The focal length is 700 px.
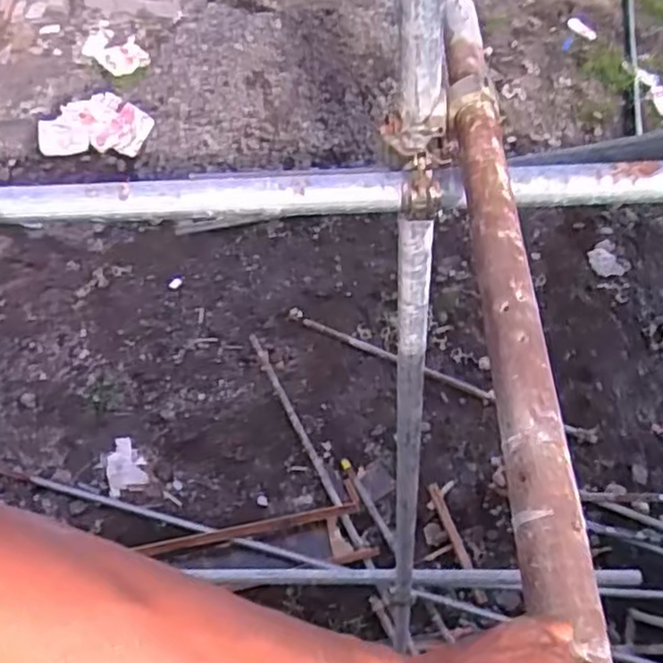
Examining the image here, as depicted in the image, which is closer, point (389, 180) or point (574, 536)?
point (574, 536)

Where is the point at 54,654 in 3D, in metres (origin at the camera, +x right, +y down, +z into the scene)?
(-0.112, 0.131, 0.287)

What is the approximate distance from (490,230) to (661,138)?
52.9 cm

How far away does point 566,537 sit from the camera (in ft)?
1.531

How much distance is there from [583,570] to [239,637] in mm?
247

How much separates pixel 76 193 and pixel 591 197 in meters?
0.612

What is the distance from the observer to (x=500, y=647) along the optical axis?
342 mm

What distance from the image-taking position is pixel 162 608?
311 millimetres

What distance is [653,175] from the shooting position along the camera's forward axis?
805mm

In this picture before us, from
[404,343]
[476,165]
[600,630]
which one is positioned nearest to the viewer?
[600,630]

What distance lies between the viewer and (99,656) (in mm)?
291

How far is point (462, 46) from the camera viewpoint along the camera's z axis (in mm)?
884

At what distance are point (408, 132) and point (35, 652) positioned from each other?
68.5cm

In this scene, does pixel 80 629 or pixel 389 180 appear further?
pixel 389 180

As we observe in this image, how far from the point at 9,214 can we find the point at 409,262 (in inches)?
20.82

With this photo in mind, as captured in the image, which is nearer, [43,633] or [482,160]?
[43,633]

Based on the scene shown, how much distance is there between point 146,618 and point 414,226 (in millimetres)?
730

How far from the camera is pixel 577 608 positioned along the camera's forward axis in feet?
1.440

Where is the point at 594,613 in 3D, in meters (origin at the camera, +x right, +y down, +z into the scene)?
(0.166, 0.178, 0.444)

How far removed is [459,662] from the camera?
1.106 feet

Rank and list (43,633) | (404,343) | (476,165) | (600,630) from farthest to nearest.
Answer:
(404,343) > (476,165) > (600,630) > (43,633)

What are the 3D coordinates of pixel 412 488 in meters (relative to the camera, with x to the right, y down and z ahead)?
(0.175, 0.339, 1.524)

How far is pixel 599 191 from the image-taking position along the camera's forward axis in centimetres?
81.4
